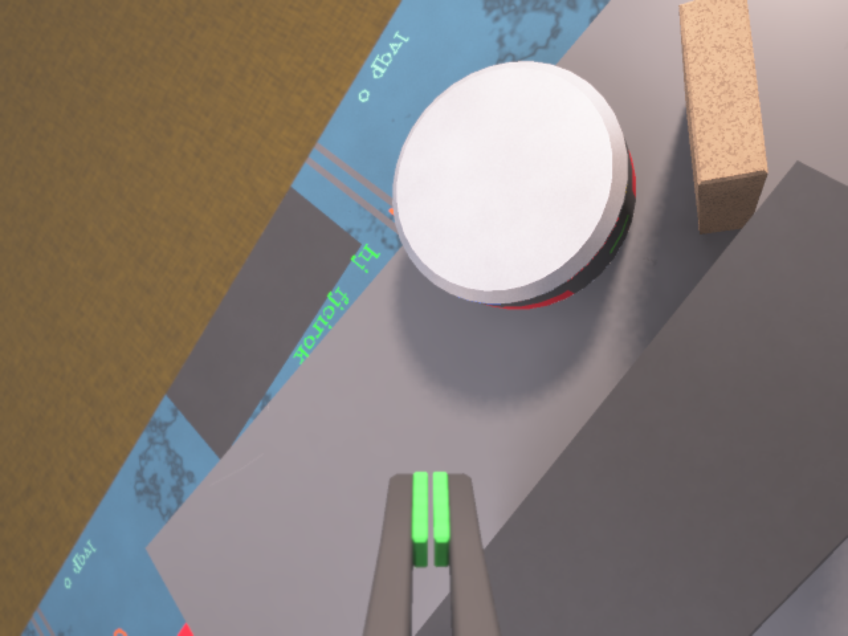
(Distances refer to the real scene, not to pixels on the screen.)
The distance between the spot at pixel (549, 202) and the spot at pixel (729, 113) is 60 millimetres.
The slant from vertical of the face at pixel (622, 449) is 90 deg.
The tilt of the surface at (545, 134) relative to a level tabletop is 0 deg.
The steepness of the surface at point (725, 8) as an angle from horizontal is 0 deg.
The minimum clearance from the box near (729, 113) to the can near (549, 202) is 18 millimetres.
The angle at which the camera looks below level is 64 deg.
